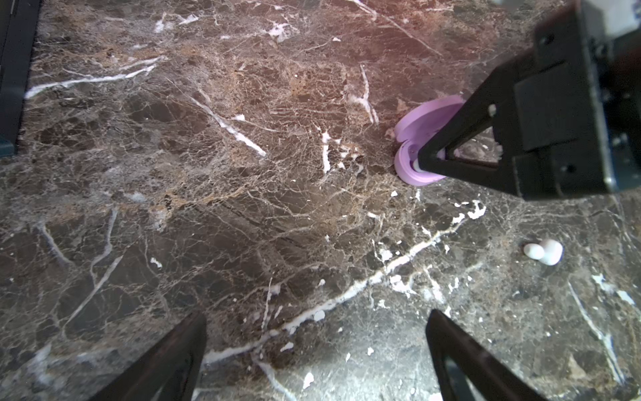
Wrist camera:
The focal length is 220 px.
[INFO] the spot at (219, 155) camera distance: 0.189 meters
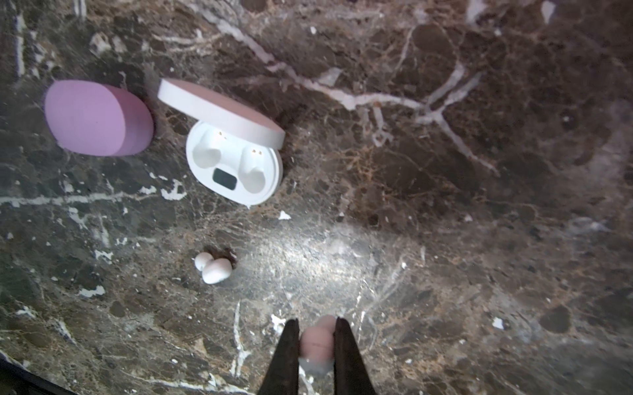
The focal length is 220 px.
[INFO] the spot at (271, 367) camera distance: 0.067 meters
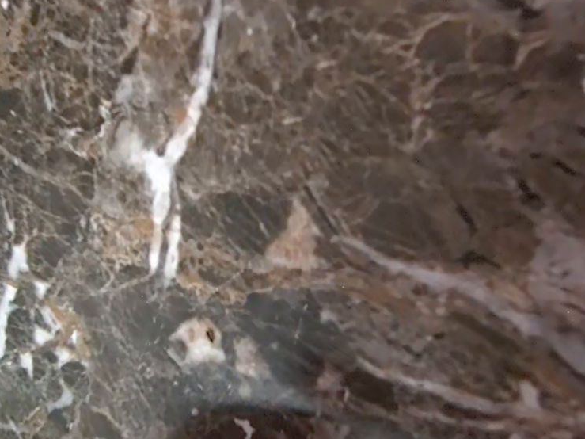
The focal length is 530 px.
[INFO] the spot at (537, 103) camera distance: 0.103 meters
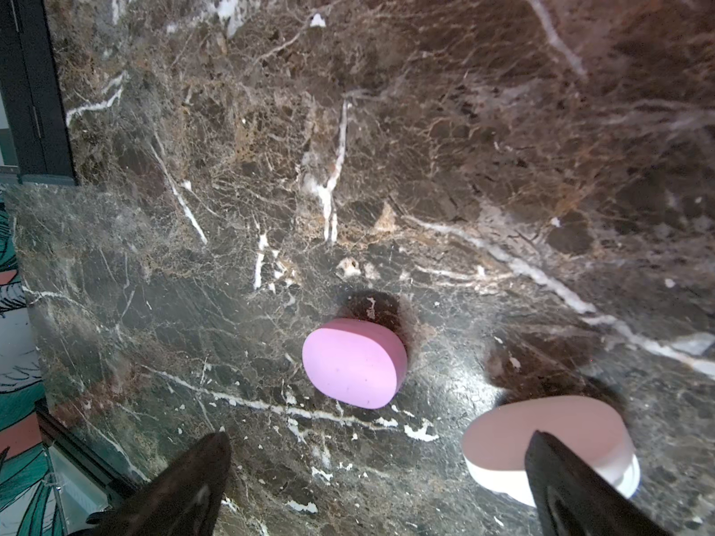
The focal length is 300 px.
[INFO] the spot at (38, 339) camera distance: 0.445 meters
